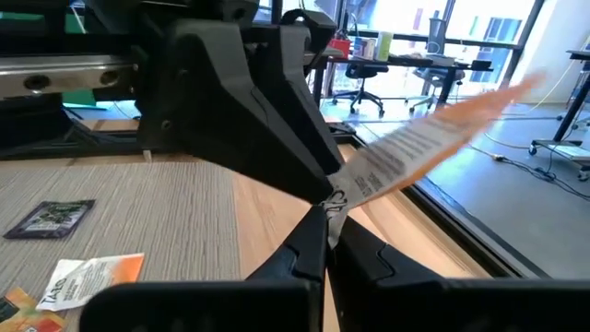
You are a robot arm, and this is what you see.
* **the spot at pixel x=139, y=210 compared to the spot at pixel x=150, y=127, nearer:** spot at pixel x=150, y=127
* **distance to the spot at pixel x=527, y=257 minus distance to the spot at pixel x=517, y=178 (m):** -0.865
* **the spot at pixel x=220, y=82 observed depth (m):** 0.104
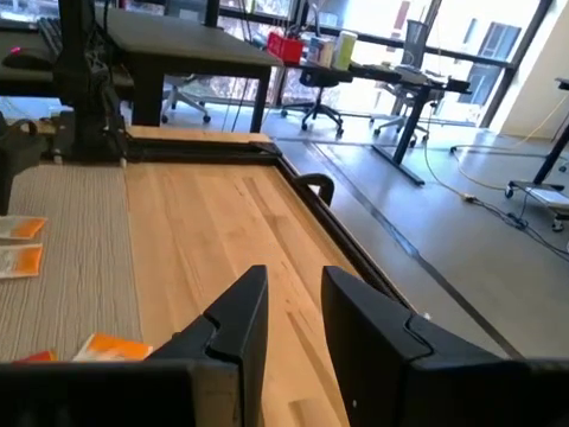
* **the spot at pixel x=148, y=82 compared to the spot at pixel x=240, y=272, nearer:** spot at pixel x=240, y=272
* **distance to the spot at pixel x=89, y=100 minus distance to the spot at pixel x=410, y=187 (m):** -2.583
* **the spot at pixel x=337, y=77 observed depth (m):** 2.548
